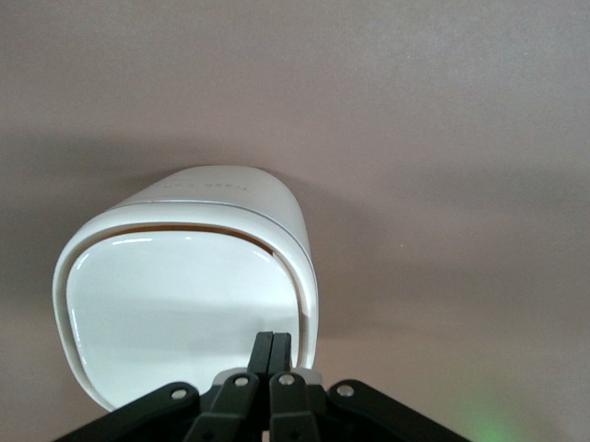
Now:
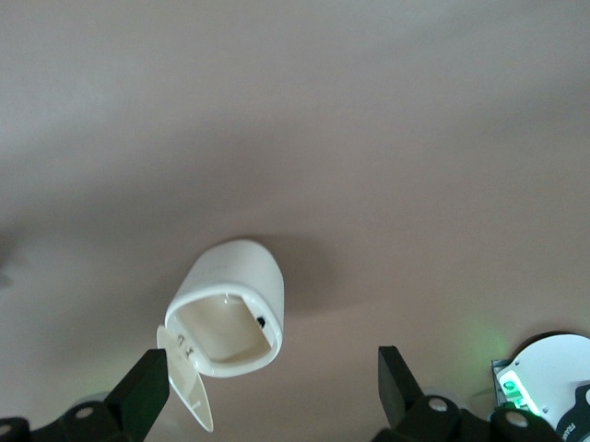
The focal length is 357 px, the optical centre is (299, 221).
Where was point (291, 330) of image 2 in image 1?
hidden
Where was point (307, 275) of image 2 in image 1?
[334, 279]
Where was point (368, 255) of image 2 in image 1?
[441, 281]
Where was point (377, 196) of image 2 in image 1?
[506, 191]
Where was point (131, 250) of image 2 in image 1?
[40, 109]
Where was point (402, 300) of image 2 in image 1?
[449, 368]
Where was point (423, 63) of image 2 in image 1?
out of view
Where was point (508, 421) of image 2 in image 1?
on the gripper
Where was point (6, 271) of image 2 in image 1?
out of view
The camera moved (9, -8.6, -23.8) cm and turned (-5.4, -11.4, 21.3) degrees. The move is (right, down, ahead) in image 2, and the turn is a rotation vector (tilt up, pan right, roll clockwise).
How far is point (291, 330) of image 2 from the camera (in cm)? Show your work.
Match in image 1: hidden, so can't triangulate
Estimated depth ≈ 59.0 cm
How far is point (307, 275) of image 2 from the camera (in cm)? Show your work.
Match in image 1: (334, 279)
Lens distortion: small
With the camera's turn undone = (334, 279) rotated by (5.4, 11.4, -21.3) degrees = (419, 217)
Disparity in x = 419 − 307 = 112 px
Pixels from centre = 419 − 299 = 120 px
Depth = (focal length × move right − pixels from centre × move ahead) ÷ disparity = (357 × 9 − 120 × (-23.8)) ÷ 112 = (3213 − (-2856)) ÷ 112 = 6069 ÷ 112 = 54.2 cm
